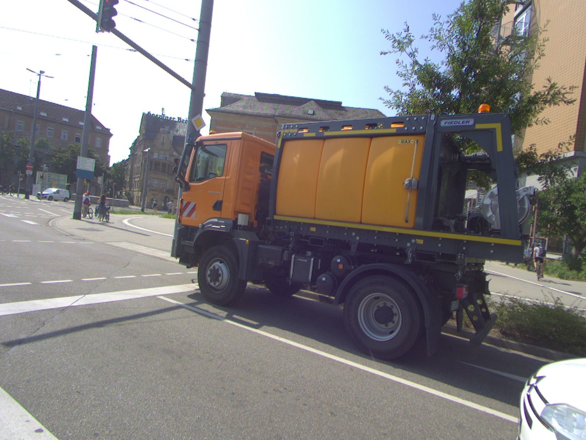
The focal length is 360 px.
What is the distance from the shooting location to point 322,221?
521 cm

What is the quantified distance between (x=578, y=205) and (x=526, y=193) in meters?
20.5

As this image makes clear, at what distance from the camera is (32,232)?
14.4 metres

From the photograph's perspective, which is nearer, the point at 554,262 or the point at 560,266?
the point at 560,266

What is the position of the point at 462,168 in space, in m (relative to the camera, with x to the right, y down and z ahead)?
(2.88, -0.84, 6.10)

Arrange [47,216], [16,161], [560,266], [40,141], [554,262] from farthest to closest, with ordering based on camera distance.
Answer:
[16,161] → [40,141] → [47,216] → [554,262] → [560,266]

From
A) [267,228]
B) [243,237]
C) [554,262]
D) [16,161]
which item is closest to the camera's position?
[243,237]

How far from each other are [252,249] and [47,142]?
271ft

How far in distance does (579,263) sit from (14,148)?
305 ft

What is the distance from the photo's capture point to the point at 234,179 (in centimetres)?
636

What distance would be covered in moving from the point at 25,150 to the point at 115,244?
7054 cm

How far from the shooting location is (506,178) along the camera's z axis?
5.95 m

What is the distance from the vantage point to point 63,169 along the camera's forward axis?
241ft

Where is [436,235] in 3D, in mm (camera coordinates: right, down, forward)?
(1730, 178, 4307)

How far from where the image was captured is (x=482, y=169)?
6095 millimetres

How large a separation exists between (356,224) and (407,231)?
2.27 ft

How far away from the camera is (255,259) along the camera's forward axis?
6008mm

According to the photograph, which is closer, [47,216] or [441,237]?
[441,237]

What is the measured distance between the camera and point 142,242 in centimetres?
1489

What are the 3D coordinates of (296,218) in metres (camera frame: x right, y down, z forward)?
(0.05, -0.02, 5.47)

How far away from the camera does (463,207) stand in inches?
245

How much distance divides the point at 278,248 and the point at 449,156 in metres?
3.10

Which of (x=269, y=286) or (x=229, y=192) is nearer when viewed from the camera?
(x=229, y=192)
